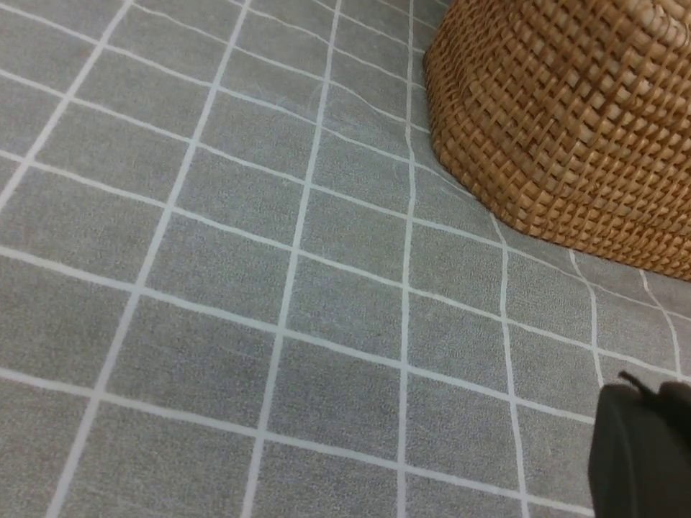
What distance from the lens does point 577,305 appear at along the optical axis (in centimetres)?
31.7

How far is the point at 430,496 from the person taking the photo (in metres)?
0.218

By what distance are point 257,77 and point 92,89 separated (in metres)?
0.081

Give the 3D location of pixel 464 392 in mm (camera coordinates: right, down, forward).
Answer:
(47, 53, 253)

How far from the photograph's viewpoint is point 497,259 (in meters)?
0.313

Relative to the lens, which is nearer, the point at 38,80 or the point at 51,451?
the point at 51,451

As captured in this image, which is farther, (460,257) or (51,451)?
(460,257)

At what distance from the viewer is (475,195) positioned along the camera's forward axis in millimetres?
341

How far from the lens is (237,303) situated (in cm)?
23.7

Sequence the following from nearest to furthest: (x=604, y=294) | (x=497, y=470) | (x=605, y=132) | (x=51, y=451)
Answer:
(x=51, y=451), (x=497, y=470), (x=605, y=132), (x=604, y=294)

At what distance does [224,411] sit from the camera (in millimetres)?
209

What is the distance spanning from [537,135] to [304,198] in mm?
115

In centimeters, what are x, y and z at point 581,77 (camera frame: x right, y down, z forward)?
(10.4, -8.0, 28.1)

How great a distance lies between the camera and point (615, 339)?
313 millimetres

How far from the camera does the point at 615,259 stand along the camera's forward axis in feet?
1.162

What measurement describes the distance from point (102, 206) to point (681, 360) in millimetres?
282

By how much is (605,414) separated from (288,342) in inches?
5.70

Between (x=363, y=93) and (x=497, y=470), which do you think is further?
(x=363, y=93)

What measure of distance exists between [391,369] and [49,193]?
137mm

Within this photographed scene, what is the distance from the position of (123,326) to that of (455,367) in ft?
0.411

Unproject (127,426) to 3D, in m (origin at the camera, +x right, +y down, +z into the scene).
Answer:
(-0.063, 0.049, 0.194)

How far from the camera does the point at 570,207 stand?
320 millimetres

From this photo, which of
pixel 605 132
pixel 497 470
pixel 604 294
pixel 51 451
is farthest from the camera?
pixel 604 294
